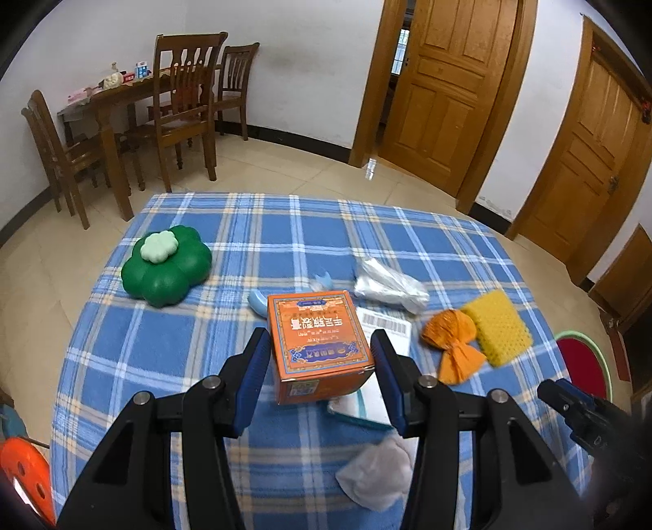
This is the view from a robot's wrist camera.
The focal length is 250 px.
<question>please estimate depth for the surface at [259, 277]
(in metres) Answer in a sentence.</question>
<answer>In this image, the depth of the surface at [259, 277] is roughly 0.233 m.</answer>
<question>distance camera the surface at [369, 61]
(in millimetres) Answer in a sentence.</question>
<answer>Along the camera's viewing axis, the surface at [369, 61] is 1222 mm out.</answer>
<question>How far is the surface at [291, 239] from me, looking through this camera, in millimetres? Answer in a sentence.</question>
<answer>From the viewpoint of this photo, the surface at [291, 239] is 275 mm away.</answer>
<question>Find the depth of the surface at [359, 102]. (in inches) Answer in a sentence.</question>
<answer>From where the picture was taken, the surface at [359, 102] is about 57.7 in away.</answer>
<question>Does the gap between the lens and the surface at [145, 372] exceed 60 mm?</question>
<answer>Yes.</answer>
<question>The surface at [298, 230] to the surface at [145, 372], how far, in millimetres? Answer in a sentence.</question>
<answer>As the crow flies, the surface at [298, 230] to the surface at [145, 372] is 217 mm.</answer>
